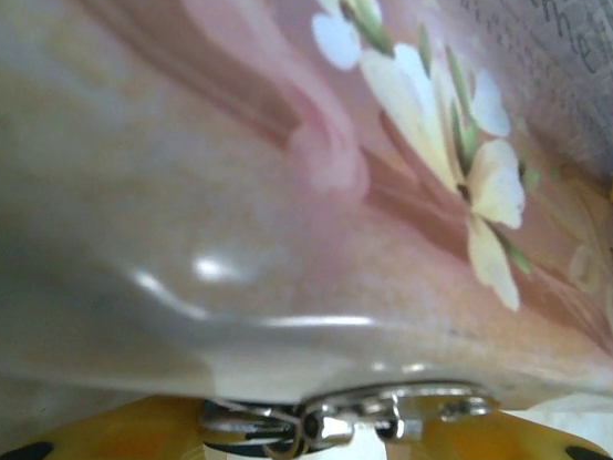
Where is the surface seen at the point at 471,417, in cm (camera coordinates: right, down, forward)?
(2.8, 3.1, 7.2)

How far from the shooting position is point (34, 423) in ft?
0.279

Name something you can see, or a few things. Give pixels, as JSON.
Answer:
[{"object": "padlock", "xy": [272, 429]}, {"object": "tin", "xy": [289, 194]}]

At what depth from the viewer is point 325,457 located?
0.407ft

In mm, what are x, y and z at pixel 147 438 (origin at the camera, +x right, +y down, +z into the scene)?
(-26, 35, 71)

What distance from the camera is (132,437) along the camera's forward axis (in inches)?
2.79

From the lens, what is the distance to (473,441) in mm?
71

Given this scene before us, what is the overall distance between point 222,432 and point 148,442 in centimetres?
1.4

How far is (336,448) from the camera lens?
0.127 meters

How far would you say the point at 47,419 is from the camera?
0.086 meters

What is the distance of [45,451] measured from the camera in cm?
6.1

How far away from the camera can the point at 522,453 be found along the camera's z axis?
6.5 centimetres
